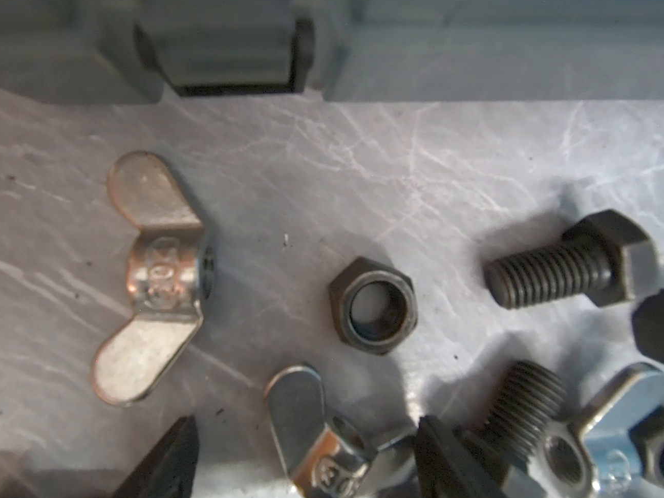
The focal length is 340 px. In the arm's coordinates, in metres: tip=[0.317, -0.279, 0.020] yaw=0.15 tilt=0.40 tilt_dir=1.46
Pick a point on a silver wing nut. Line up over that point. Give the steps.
Silver wing nut: at (323, 450)
Going straight down, the gripper lands at: (304, 439)
Offset right in the image: about 0.005 m
Offset up in the image: about -0.001 m
Image right, in the arm's axes = (cos(yaw), sin(yaw)) = (cos(0.15), sin(0.15)) = (0.989, 0.149)
Image up, in the arm's axes = (-sin(yaw), cos(yaw)) = (-0.149, 0.989)
Move = offset right * image right + offset up * image up = 0.005 * (0.989, 0.149) + (-0.001) * (-0.149, 0.989) = (0.005, 0.000) m
Target = tip + move = (0.317, -0.279) + (0.005, 0.000) = (0.322, -0.279) m
Length of the move = sqrt(0.005^2 + 0.000^2) = 0.005 m
Lined up before moving (within 0.02 m)? 0.005 < 0.02, so yes
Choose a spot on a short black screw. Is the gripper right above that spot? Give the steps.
Short black screw: at (574, 266)
Going straight down, the gripper lands at: (304, 439)
Offset right in the image: about 0.068 m
Offset up in the image: about 0.045 m
Image right, in the arm's axes = (cos(yaw), sin(yaw)) = (cos(0.15), sin(0.15)) = (0.989, 0.149)
Image up, in the arm's axes = (-sin(yaw), cos(yaw)) = (-0.149, 0.989)
Move = offset right * image right + offset up * image up = 0.068 * (0.989, 0.149) + 0.045 * (-0.149, 0.989) = (0.061, 0.055) m
Target = tip + move = (0.317, -0.279) + (0.061, 0.055) = (0.378, -0.224) m
Length of the move = sqrt(0.061^2 + 0.055^2) = 0.082 m
Lined up (within 0.02 m)? 0.082 >= 0.02, so no
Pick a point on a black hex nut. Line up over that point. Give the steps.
Black hex nut: at (374, 306)
Going straight down, the gripper lands at: (304, 439)
Offset right in the image: about 0.021 m
Offset up in the image: about 0.032 m
Image right, in the arm's axes = (cos(yaw), sin(yaw)) = (cos(0.15), sin(0.15)) = (0.989, 0.149)
Image up, in the arm's axes = (-sin(yaw), cos(yaw)) = (-0.149, 0.989)
Move = offset right * image right + offset up * image up = 0.021 * (0.989, 0.149) + 0.032 * (-0.149, 0.989) = (0.016, 0.035) m
Target = tip + move = (0.317, -0.279) + (0.016, 0.035) = (0.333, -0.244) m
Length of the move = sqrt(0.016^2 + 0.035^2) = 0.038 m
Lined up before moving (within 0.02 m)? 0.038 >= 0.02, so no
